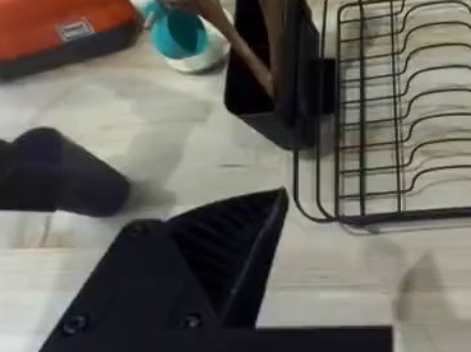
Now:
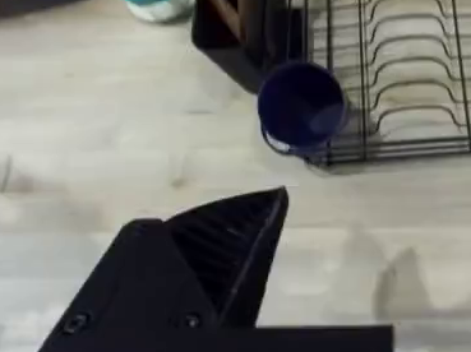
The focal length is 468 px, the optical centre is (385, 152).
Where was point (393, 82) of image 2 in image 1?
[429, 137]
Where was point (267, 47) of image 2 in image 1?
[299, 107]
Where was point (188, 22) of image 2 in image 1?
[222, 74]
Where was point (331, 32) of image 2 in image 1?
[364, 83]
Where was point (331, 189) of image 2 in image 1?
[364, 249]
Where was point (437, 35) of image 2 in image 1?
out of view
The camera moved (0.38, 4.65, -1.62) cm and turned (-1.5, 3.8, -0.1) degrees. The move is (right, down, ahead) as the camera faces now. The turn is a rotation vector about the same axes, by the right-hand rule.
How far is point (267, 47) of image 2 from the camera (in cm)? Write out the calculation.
Match in image 1: (299, 107)
Lens distortion: small
Corrected for the turn = (299, 107) rotated by (1.5, -3.8, 0.1) degrees = (266, 94)
Disparity in y = 94 - 47 = 47 px
Pixels from centre = 94 - 152 = -58 px
Depth = (focal length * move down - pixels from centre * move ahead) / disparity = (468 * 4.65 - (-58) * (-1.62)) / 47 = (2176.2 - 93.96) / 47 = 2082.24 / 47 = 44.3 cm
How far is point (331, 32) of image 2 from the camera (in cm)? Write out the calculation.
Match in image 1: (364, 83)
Lens distortion: small
Corrected for the turn = (364, 83) rotated by (1.5, -3.8, 0.1) degrees = (333, 70)
Disparity in y = 70 - 32 = 38 px
Pixels from centre = 70 - 152 = -82 px
Depth = (focal length * move down - pixels from centre * move ahead) / disparity = (468 * 4.65 - (-82) * (-1.62)) / 38 = (2176.2 - 132.84) / 38 = 2043.36 / 38 = 53.8 cm
